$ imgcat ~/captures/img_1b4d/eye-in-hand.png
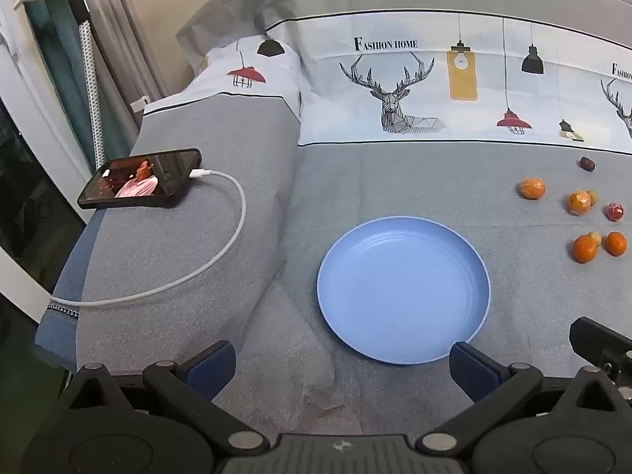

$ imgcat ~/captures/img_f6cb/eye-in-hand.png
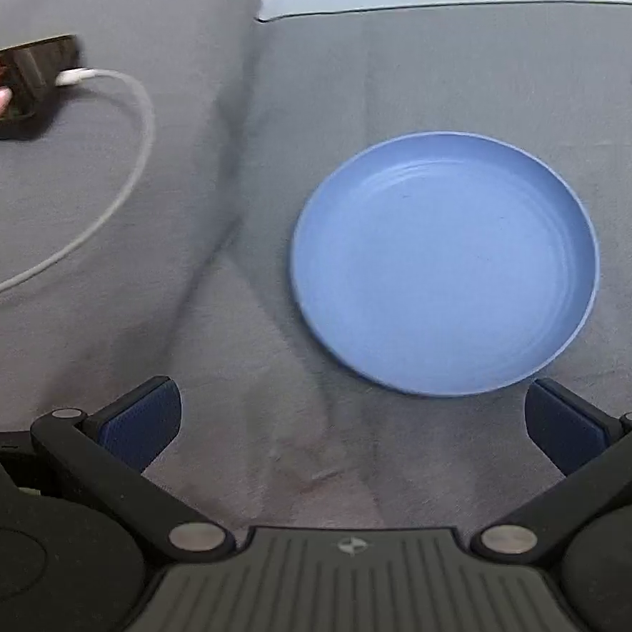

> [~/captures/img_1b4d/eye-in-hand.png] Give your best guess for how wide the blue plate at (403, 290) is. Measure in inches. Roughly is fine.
8
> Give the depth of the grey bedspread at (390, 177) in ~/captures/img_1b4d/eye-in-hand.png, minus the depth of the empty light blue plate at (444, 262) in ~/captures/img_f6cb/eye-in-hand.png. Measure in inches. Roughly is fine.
6
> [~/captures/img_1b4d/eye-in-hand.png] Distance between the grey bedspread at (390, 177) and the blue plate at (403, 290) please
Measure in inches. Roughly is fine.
8
